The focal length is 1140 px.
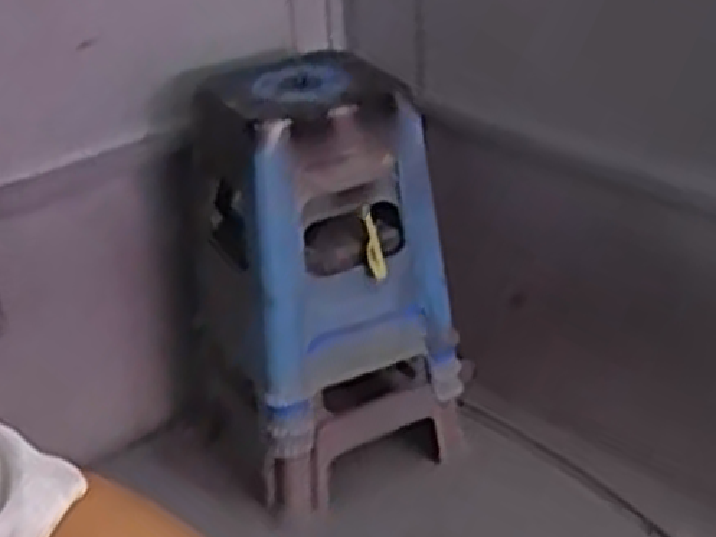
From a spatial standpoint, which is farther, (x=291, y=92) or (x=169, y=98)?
(x=169, y=98)

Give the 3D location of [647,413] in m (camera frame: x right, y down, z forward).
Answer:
(0.452, 0.227, 1.765)

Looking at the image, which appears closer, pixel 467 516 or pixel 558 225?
pixel 558 225

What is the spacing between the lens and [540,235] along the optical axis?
1.639 m

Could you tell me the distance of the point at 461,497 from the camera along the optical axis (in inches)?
73.02

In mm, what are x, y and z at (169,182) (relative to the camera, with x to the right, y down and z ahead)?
(-273, -125, 1679)

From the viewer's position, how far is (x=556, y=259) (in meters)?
1.652

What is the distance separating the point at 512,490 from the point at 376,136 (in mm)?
660

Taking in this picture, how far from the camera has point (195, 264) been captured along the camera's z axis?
170.0cm

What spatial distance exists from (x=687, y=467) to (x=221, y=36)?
971 mm

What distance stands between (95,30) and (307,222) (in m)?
0.400

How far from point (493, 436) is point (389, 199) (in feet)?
1.792

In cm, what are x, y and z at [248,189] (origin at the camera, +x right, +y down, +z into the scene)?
(-14.5, -10.6, 153.6)

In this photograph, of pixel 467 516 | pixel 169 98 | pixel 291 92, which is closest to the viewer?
pixel 291 92

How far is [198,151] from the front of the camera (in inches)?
63.61

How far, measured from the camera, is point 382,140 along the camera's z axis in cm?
151.2

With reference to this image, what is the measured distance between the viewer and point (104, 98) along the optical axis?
1658 mm

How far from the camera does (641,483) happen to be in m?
1.803

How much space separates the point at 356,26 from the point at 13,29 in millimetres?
484

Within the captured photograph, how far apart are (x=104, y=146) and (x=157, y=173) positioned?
8.5 centimetres

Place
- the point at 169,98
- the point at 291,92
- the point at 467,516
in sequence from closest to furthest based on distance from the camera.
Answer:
the point at 291,92, the point at 169,98, the point at 467,516

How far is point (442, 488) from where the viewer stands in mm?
1862
